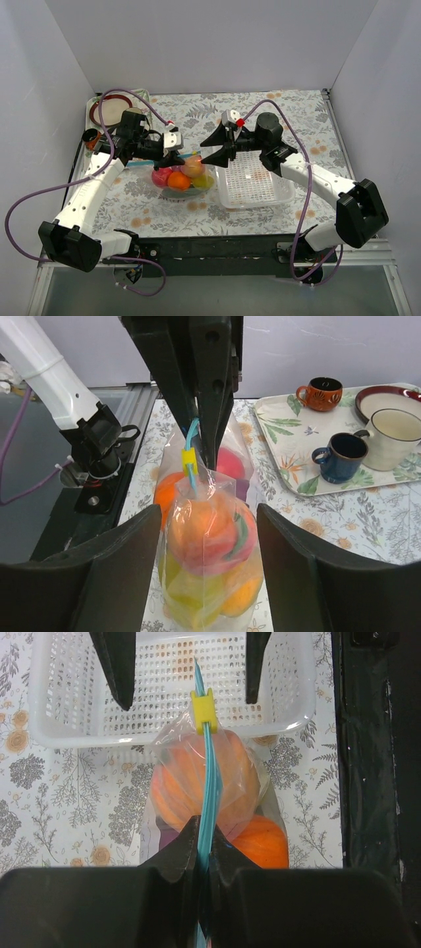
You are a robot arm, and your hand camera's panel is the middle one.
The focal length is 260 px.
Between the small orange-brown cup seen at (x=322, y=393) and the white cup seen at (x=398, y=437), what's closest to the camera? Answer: white cup
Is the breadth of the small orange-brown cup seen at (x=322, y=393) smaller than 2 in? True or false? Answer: false
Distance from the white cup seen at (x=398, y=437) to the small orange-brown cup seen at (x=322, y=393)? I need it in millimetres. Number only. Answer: 185
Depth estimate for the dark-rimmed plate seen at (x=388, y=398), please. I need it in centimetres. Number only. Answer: 63.6
